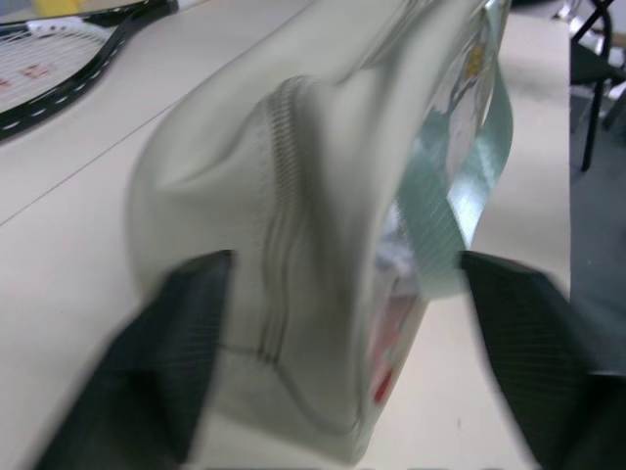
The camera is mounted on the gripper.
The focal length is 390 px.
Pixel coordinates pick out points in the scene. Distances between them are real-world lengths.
The direct distance between pixel 252,164 and pixel 22,160 works out to 12.8 inches.
Looking through the camera, pixel 355,106 is about 3.8 inches away.
In the real scene, pixel 355,106 and pixel 314,107 are separated by 0.4 inches, point to point.
From the viewpoint of this photo, pixel 354,124 is 3.8 inches away.
Comparing pixel 22,160 and pixel 1,54, the more distant object is pixel 1,54.
